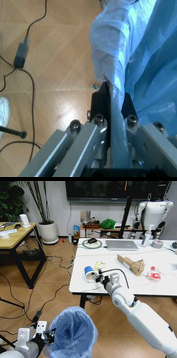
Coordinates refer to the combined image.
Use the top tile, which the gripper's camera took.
Okay, pixel (15, 144) versus pixel (85, 40): which one's closer to the camera?
A: pixel (15, 144)
B: pixel (85, 40)
A

closer to camera: pixel (88, 8) or pixel (11, 126)?
A: pixel (88, 8)
B: pixel (11, 126)
B

Please verify whether the lens is less than 0.4 meters from pixel (25, 97).
A: No
B: Yes
A

I want to know how far pixel (88, 105) is from the camera.
A: 1.379 meters
B: 0.840 meters
B

